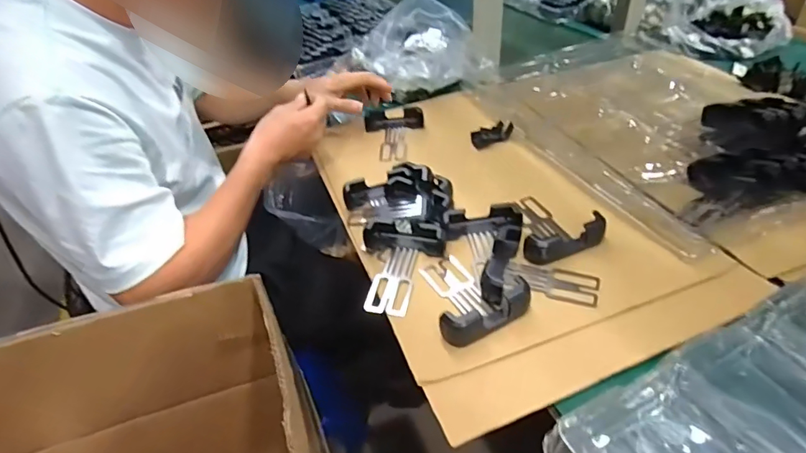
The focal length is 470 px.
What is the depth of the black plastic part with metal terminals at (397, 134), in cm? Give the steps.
Edges: (364, 126), (424, 126)
True size ~ 9.7 cm
Apparent size = 424 - 364 = 60 px
Distance from the camera = focal length * true size / apparent size = 470 * 9.7 / 60 = 76.0 cm
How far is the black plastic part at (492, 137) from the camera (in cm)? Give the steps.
Edges: (471, 142), (514, 126)
True size ~ 7.0 cm
Apparent size = sqrt((514 - 471)**2 + (142 - 126)**2) = 46 px
Distance from the camera = focal length * true size / apparent size = 470 * 7.0 / 46 = 71.5 cm
